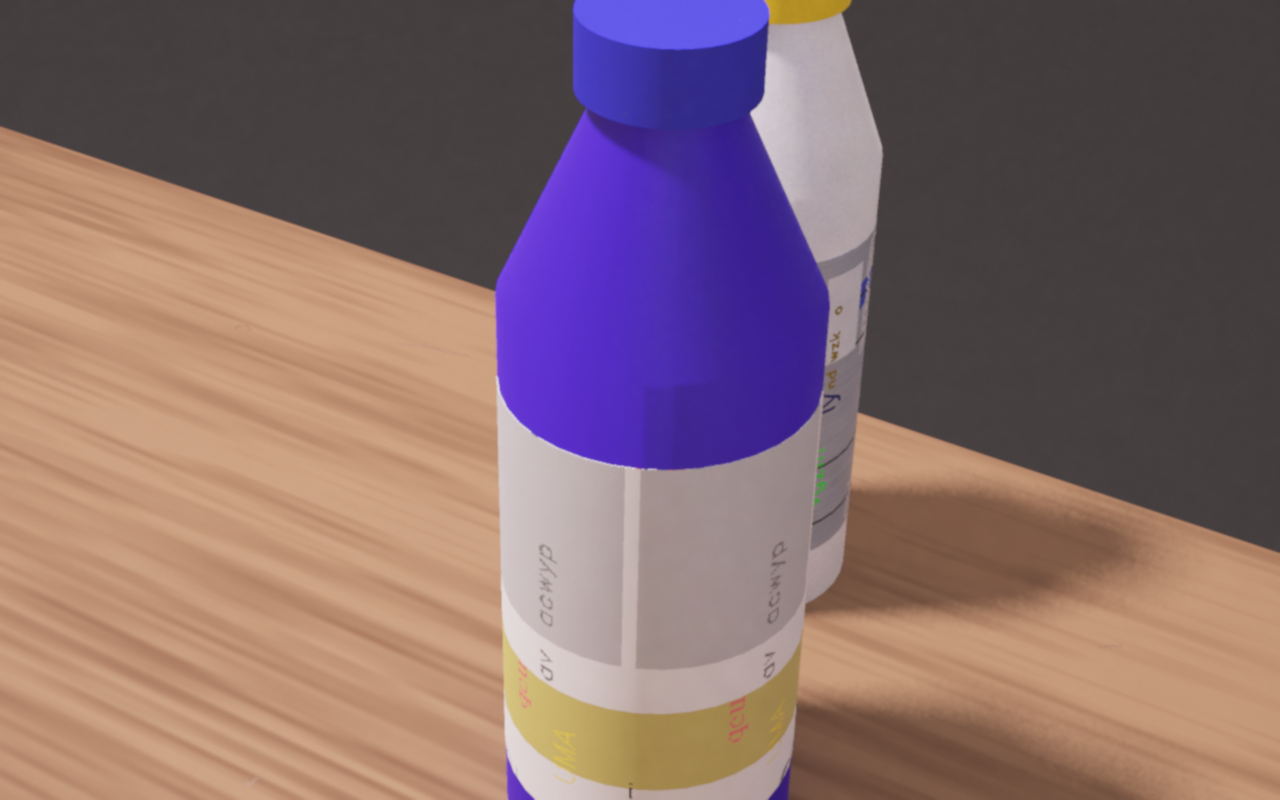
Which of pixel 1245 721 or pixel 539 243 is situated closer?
pixel 539 243

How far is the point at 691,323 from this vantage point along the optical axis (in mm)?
306

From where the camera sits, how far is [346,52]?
263.3cm

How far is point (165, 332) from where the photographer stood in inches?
20.98

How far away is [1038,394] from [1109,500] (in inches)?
60.06

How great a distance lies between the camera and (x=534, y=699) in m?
0.356

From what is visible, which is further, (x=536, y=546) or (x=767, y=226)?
(x=536, y=546)

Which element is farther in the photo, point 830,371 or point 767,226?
point 830,371

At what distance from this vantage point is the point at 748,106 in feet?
0.989

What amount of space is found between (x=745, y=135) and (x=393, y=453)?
20.4 cm

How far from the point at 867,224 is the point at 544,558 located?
10.8 centimetres

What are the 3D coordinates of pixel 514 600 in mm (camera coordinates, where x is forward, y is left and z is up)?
(351, 22, -36)

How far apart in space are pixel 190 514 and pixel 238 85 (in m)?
2.158

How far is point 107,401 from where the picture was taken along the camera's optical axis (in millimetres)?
505

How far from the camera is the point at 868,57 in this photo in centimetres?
265.4

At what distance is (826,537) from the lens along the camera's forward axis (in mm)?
437

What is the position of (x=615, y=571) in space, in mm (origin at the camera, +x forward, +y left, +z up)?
(329, 4, -29)
